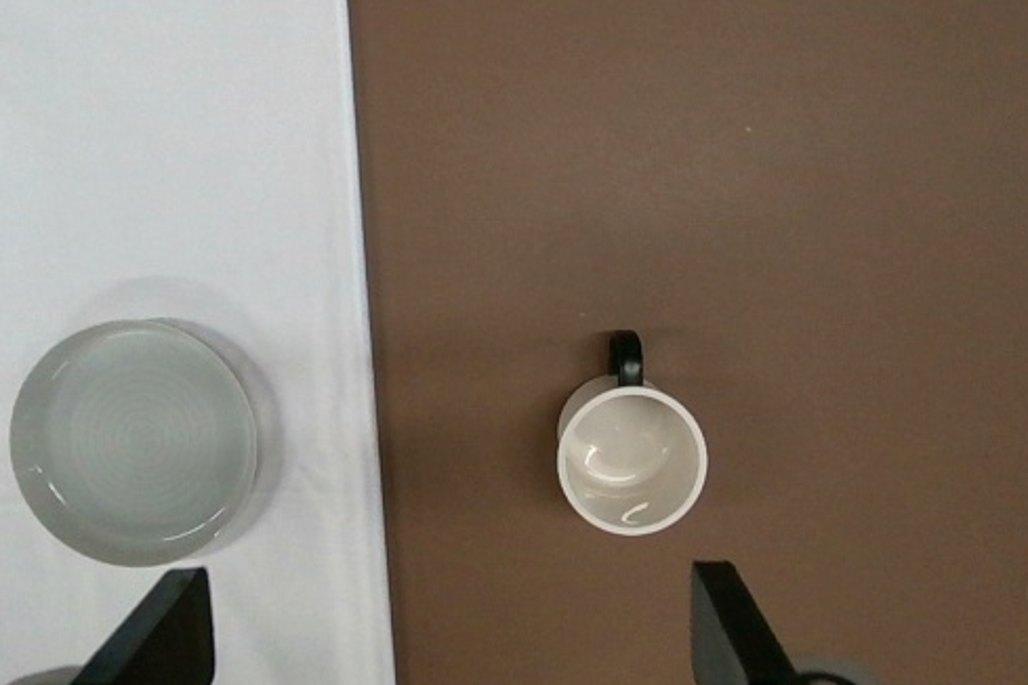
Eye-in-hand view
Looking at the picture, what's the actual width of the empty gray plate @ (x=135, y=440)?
18.4 cm
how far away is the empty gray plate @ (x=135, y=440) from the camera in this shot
60.2 cm
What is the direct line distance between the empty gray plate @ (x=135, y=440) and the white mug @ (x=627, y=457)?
36.4 cm
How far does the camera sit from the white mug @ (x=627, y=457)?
59.0 cm
